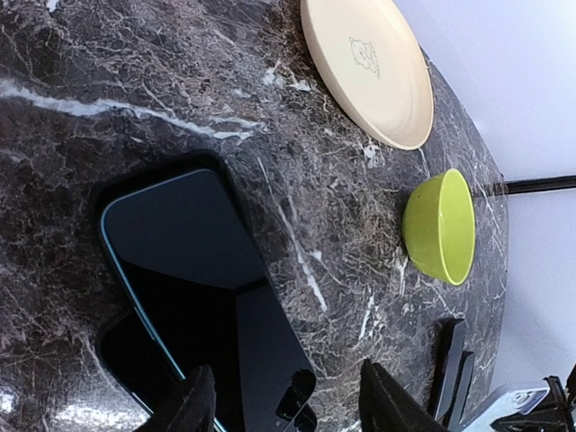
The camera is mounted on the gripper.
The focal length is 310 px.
### Quick one: point [151, 23] nearer the lens than point [495, 154]?
yes

### Of point [184, 129] and point [415, 175], is the latter farther from the camera?
yes

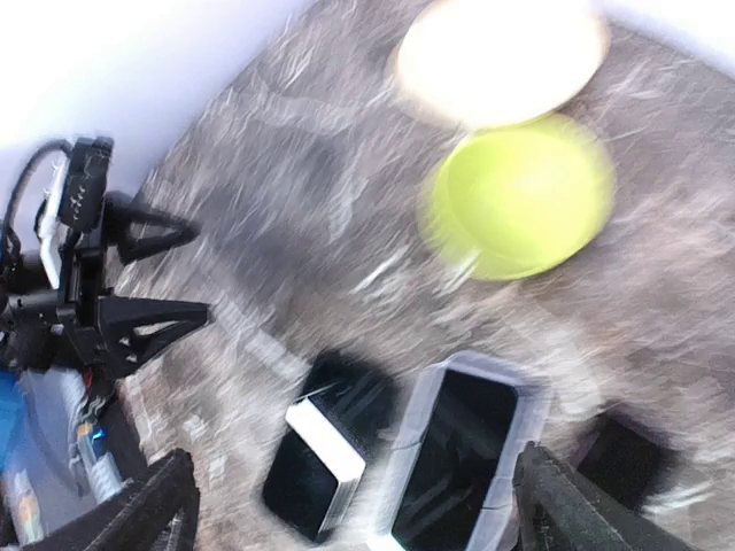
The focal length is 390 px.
### Quick one: point [199, 156] nearer the lens than point [641, 217]?
no

### Of point [160, 495] and point [139, 456], is the latter farther from the camera?
yes

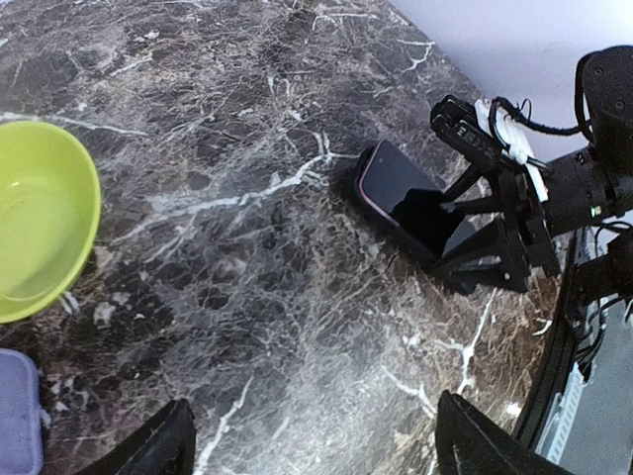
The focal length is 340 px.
### Quick one: point [397, 354] nearer the lens than point [121, 388]?
no

### Of point [190, 360] and point [487, 97], is the latter farther from the camera?
yes

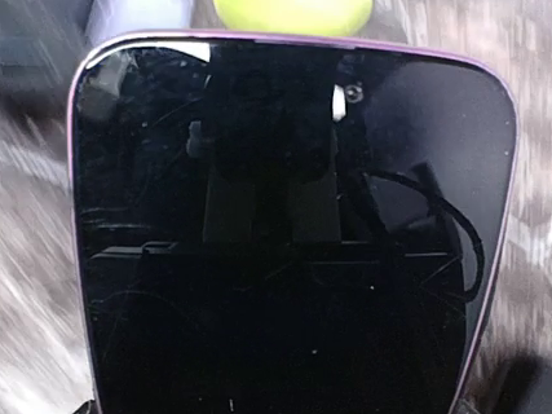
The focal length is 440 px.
### Quick one: point [277, 318] nearer the lens than point [18, 233]?
yes

### Of point [435, 30] and point [88, 409], is the latter farther from the camera?
no

